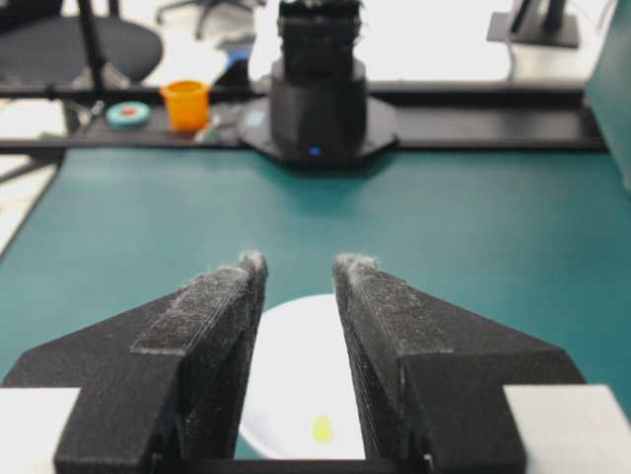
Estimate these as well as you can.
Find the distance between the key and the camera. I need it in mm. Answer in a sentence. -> This image doesn't seem to have a key in it.
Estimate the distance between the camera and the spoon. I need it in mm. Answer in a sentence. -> I can't see the spoon here.
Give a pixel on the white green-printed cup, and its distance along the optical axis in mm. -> I can't find the white green-printed cup in this picture.
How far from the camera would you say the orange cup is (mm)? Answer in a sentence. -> It's roughly 833 millimeters from the lens.
